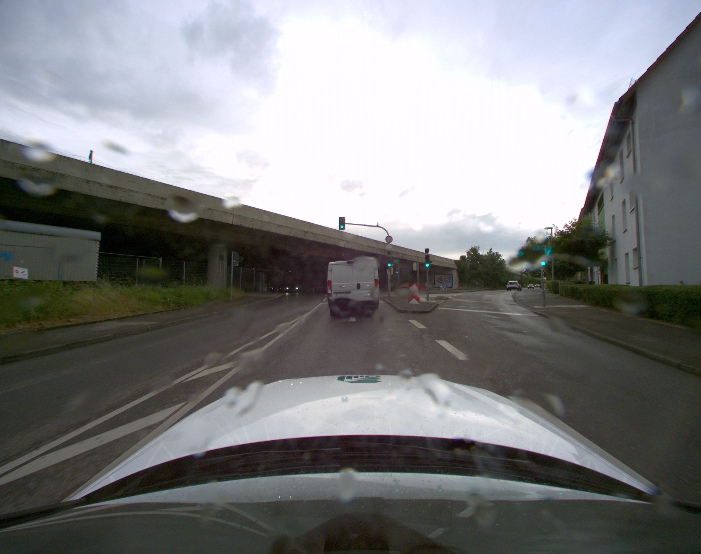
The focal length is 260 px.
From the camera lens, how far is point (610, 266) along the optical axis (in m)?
18.3

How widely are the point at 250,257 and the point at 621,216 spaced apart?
34813mm

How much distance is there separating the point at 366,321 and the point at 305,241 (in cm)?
1959

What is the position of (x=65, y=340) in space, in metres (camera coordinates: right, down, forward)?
(-6.83, 1.50, 6.16)

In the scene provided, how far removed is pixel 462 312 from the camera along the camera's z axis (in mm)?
11481

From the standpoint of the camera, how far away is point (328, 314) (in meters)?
9.88

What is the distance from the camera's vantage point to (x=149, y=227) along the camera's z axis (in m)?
18.5

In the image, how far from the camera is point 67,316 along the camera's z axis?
8.04m

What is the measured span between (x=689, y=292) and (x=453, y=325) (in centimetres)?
636

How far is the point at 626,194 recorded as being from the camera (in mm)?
13377

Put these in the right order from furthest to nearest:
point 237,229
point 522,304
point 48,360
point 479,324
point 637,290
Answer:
point 237,229 > point 522,304 > point 637,290 > point 479,324 > point 48,360

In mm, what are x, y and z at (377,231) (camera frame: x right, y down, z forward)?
(1813, -3536, 21199)

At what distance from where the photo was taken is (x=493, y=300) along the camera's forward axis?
19.0 meters

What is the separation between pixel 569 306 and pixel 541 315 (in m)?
4.02

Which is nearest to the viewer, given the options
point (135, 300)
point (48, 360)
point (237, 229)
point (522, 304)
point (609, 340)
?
point (48, 360)

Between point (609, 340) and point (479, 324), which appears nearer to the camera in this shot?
point (609, 340)

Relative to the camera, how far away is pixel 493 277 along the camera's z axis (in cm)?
7145

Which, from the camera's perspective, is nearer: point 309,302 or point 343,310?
point 343,310

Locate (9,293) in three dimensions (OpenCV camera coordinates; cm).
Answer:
(-953, 49, 723)

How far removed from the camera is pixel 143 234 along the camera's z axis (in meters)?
20.6

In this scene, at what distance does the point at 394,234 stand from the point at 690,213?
48.2 ft

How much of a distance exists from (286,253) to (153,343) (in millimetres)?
23769

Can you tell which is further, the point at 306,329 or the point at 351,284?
the point at 351,284
